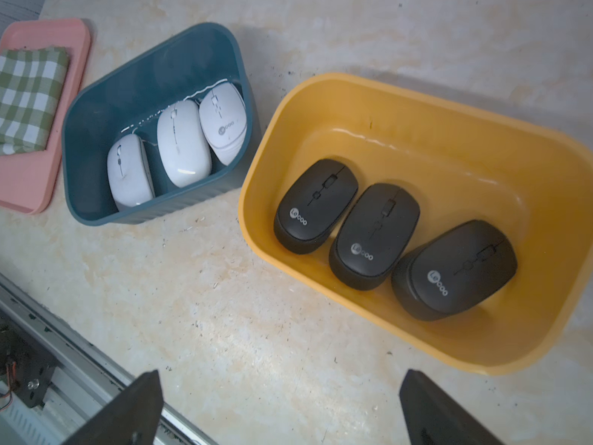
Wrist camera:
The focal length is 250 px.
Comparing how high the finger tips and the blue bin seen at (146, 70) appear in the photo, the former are lower.
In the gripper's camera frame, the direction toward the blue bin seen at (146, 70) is up.
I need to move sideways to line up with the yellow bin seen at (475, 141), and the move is 152 mm right.
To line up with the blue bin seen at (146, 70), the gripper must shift left.
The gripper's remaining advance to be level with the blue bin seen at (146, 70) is 276 mm.
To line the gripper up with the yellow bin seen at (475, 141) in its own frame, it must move 55 mm up.
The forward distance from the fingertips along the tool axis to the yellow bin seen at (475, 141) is 150 mm.
